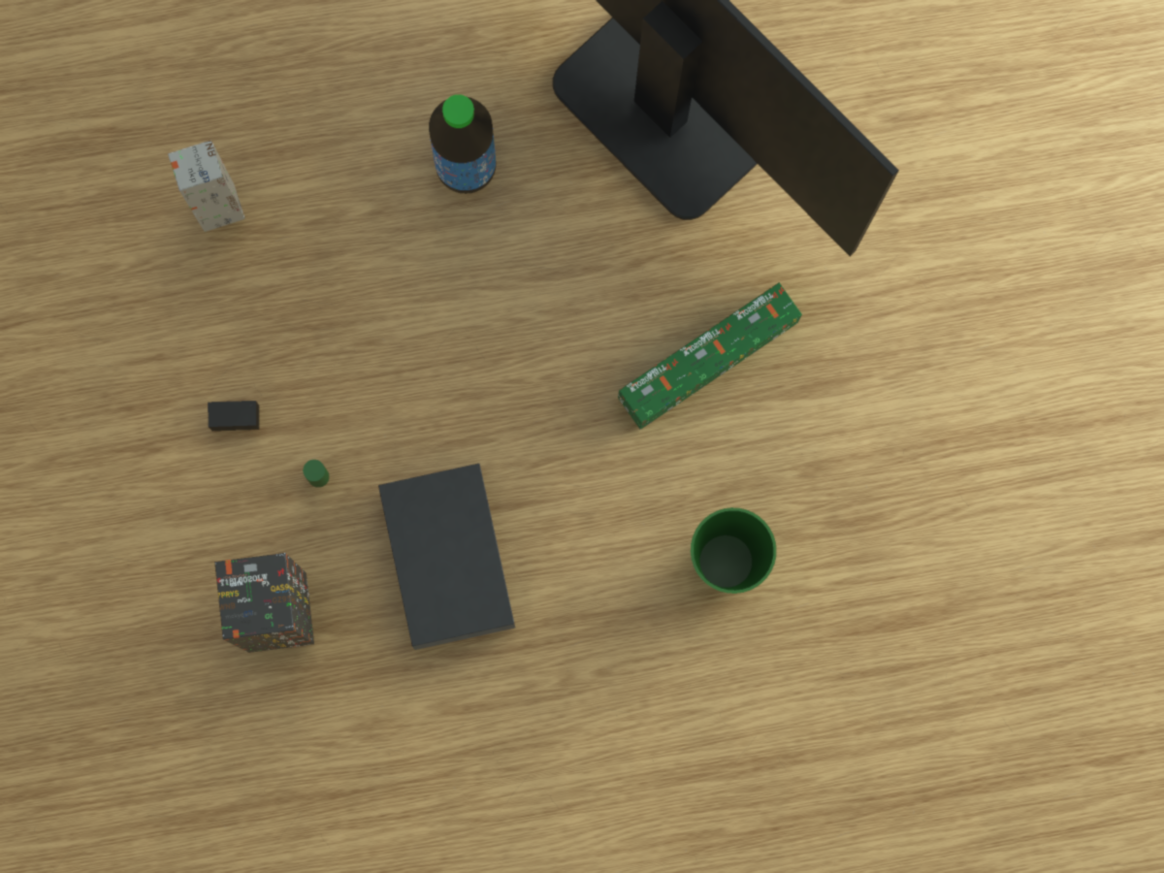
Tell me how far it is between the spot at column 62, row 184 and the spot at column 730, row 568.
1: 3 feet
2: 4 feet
1
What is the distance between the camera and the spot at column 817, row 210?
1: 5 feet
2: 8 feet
2
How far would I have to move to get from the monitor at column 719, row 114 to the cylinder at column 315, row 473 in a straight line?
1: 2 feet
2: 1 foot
1
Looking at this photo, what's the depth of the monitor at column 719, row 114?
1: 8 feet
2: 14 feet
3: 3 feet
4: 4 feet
1
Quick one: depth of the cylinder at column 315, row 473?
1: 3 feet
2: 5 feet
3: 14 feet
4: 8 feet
4
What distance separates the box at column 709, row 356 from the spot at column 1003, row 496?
1 foot.
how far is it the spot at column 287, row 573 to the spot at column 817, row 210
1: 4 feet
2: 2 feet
2
